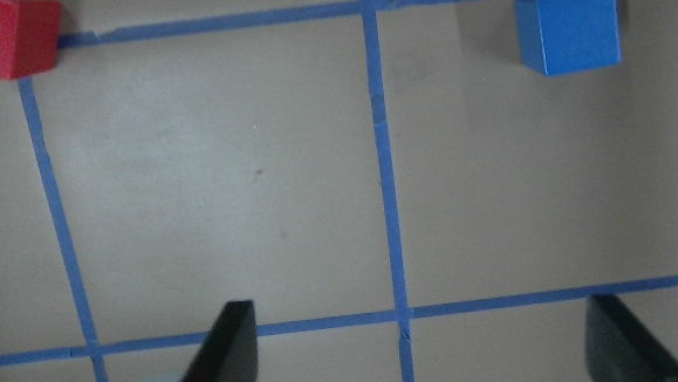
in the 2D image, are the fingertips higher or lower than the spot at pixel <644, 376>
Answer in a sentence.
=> In the 2D image, the fingertips appear higher than the spot at pixel <644, 376>.
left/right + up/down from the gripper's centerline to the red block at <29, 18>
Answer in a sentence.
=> The gripper is lined up with the red block at <29, 18> once it moves 23.1 cm to the left and 9.9 cm up.
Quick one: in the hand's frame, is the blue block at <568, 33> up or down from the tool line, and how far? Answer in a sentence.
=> Relative to where the jaws point in the wrist view, the blue block at <568, 33> is 8.9 cm up.
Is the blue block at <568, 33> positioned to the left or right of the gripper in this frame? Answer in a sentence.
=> Relative to my fingers, the blue block at <568, 33> is on my right.
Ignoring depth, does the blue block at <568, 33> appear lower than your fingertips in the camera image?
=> No.
